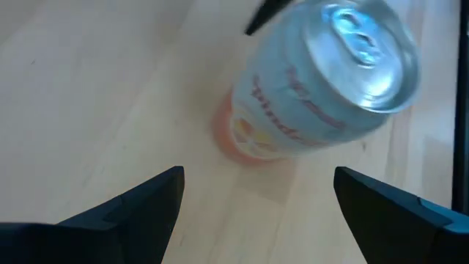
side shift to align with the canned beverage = right by 2.5 centimetres
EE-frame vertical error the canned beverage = up by 4.5 centimetres
